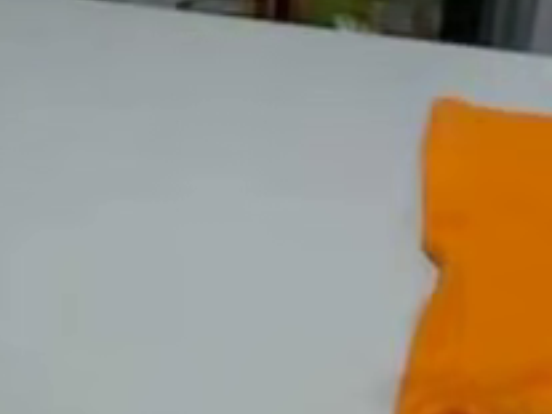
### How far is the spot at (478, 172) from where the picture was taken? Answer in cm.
approximately 49.7 cm

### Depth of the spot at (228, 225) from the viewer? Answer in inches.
approximately 17.6 in

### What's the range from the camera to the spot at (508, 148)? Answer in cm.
approximately 52.5 cm

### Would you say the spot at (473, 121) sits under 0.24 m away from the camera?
no

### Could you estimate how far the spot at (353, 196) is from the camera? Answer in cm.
approximately 48.0 cm

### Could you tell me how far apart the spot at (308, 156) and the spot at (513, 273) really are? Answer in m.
approximately 0.160 m

